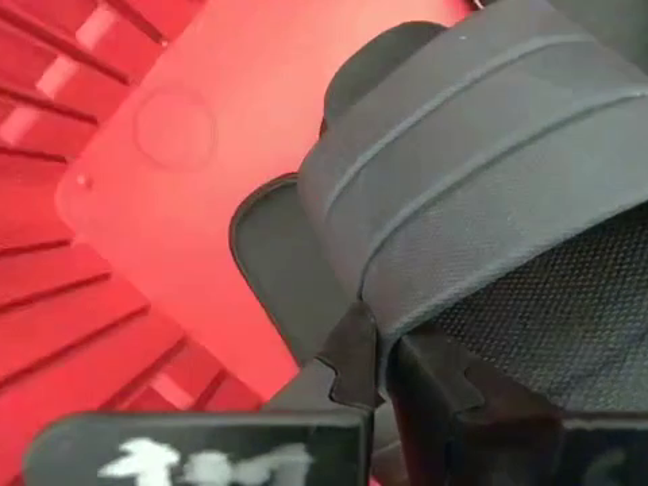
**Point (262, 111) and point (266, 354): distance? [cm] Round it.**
16 centimetres

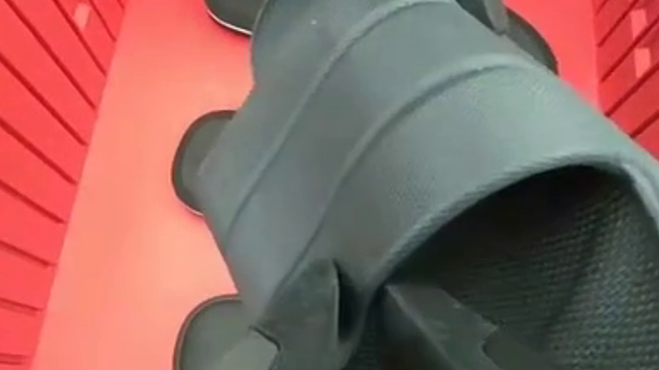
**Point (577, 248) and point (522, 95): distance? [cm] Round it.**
3 centimetres

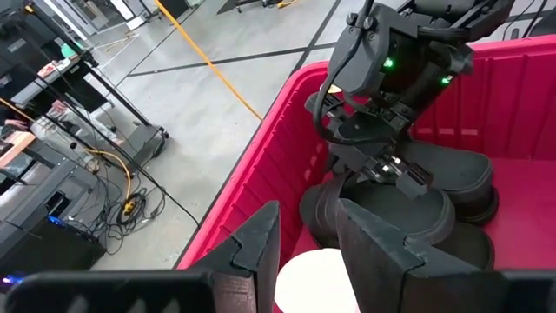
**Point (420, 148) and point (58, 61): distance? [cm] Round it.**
243 centimetres

